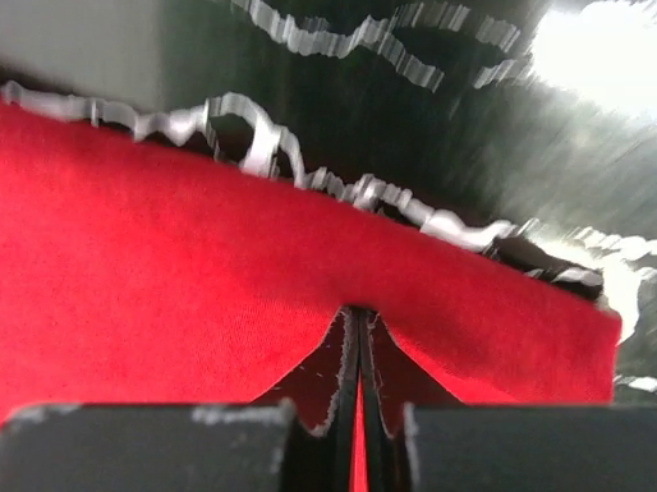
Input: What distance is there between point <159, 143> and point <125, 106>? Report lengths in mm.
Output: 12 mm
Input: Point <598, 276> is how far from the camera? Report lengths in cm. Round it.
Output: 13 cm
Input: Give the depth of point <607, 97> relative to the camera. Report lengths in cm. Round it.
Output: 10 cm
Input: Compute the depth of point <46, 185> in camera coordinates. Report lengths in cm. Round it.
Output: 14 cm
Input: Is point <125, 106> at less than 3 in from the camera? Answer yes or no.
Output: no
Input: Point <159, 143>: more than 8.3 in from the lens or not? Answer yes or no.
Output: no
